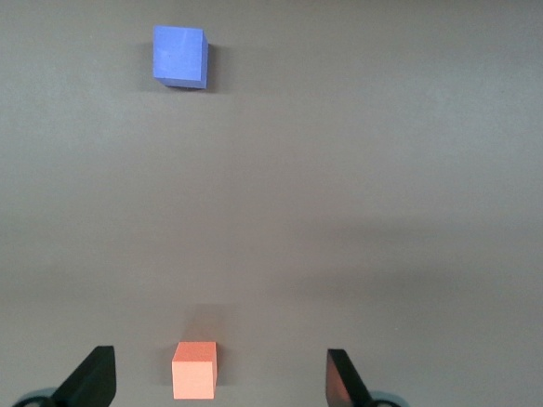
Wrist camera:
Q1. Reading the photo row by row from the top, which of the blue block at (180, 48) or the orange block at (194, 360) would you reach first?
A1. the blue block

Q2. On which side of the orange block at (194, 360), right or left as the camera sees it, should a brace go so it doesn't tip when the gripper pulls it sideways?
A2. right

